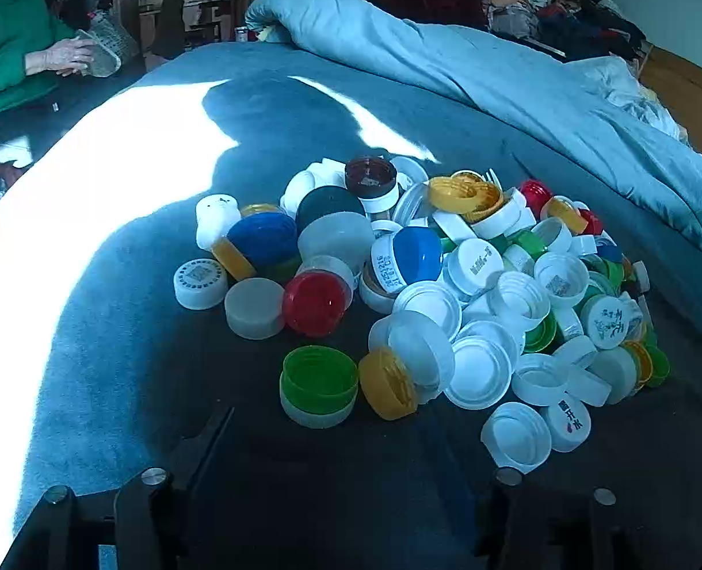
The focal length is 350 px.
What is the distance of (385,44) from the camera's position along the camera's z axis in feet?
2.21

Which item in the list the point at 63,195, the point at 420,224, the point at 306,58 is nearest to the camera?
the point at 420,224

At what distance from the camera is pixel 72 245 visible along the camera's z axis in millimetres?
195

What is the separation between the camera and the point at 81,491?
0.305 ft

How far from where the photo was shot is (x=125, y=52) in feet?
3.87

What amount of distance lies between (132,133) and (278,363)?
1.231ft

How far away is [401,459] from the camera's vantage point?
12.6cm

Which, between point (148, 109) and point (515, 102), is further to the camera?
point (515, 102)

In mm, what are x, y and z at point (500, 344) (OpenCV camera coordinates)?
(68, 25, 149)

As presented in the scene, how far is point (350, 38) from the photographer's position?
70.2cm

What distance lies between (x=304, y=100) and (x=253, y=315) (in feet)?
1.36

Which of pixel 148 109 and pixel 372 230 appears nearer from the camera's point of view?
pixel 372 230

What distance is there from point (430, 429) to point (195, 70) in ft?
2.61

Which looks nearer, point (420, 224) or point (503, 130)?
point (420, 224)

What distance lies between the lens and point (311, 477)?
0.12 m

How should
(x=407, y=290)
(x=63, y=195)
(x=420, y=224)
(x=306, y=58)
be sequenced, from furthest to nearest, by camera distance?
(x=306, y=58) → (x=63, y=195) → (x=420, y=224) → (x=407, y=290)

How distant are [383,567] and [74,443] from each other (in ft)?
0.45

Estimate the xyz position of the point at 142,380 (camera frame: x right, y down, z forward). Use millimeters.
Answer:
(-94, 42, 136)

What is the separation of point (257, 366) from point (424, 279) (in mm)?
85

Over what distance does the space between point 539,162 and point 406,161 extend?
1.025 ft

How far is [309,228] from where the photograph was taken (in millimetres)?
171

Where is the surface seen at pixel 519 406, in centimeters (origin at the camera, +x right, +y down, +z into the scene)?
(7.5, 5.1, 13.6)

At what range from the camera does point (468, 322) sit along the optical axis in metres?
0.16
